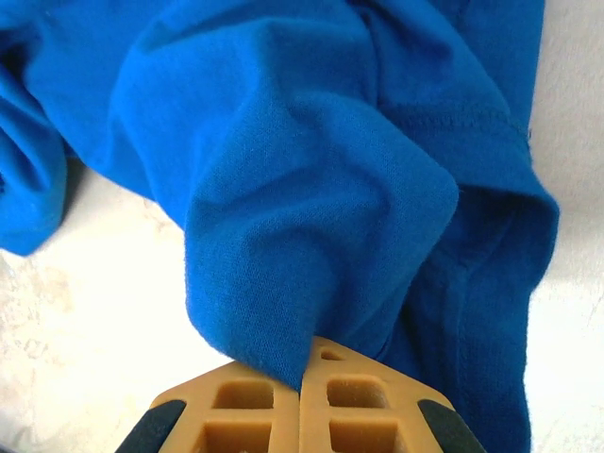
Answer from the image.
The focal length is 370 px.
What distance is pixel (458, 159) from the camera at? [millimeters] 117 millimeters
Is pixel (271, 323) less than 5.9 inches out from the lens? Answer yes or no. yes
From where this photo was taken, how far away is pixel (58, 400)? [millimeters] 353 millimeters
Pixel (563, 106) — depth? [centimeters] 12.4 centimeters
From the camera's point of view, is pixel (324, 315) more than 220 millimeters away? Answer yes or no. no
